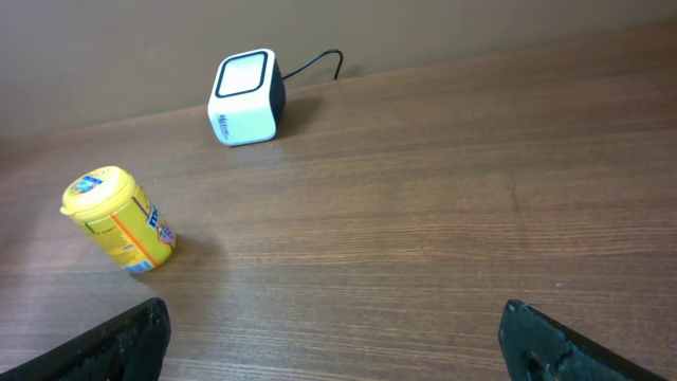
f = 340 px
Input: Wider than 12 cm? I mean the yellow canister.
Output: No
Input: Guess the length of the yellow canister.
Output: ~10.1 cm
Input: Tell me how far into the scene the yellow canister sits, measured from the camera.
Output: ~27.6 cm
